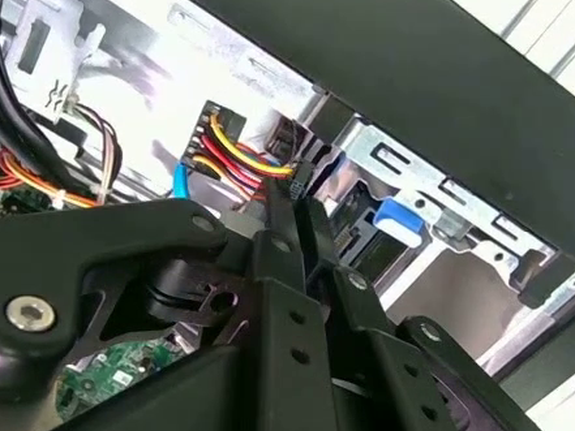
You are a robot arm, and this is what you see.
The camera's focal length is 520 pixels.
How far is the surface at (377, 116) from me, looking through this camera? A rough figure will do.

about 0.15 m

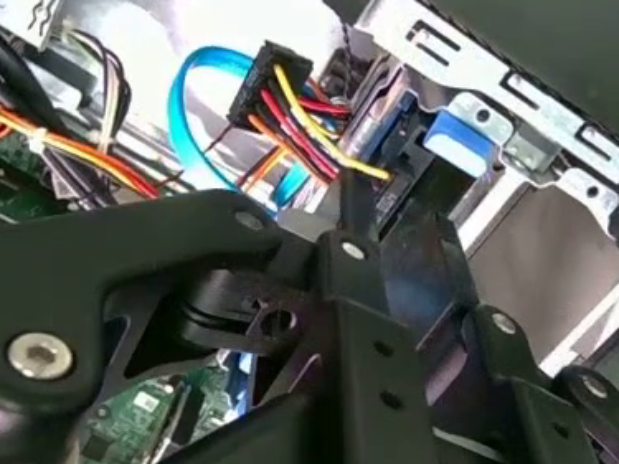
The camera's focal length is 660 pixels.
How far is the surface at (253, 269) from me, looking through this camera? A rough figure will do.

about 0.11 m

